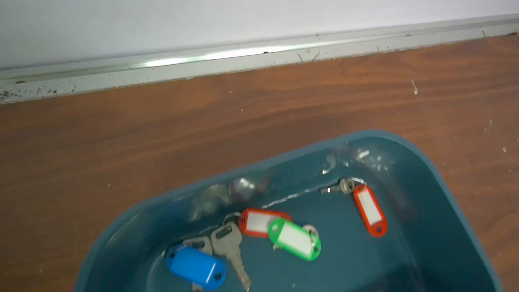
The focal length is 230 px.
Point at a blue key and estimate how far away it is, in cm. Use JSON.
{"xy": [197, 267], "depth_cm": 18.0}
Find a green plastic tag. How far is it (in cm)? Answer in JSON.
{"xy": [300, 241], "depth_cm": 19.7}
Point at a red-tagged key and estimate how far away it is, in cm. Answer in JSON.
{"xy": [254, 221], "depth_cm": 20.1}
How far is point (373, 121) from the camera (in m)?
0.27
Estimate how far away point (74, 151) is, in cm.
21.1
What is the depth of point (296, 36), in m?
0.29
